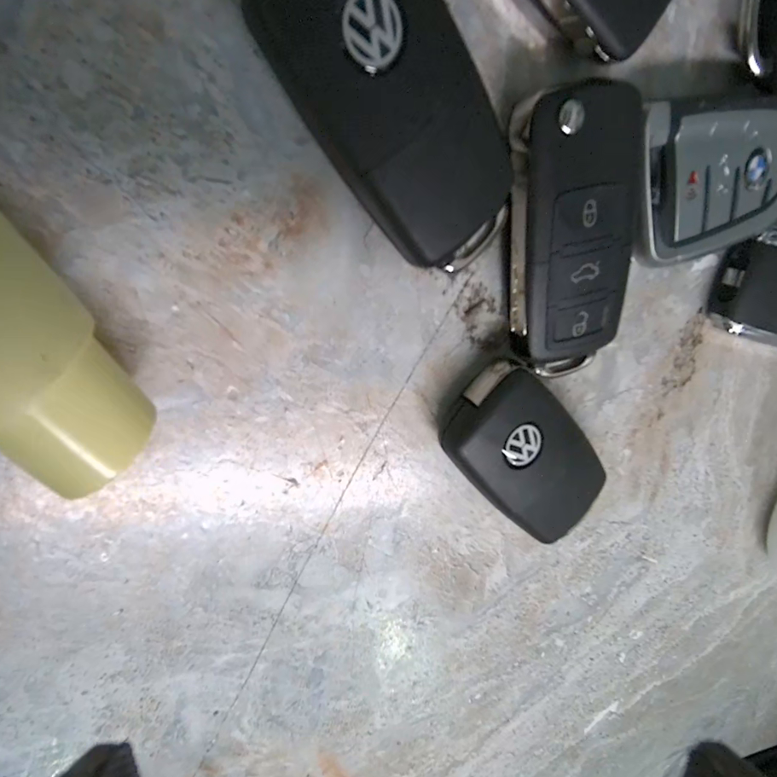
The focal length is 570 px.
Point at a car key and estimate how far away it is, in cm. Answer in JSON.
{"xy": [354, 31], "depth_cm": 10.4}
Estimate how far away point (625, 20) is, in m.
0.126
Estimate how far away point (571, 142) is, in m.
0.131
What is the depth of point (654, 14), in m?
0.128
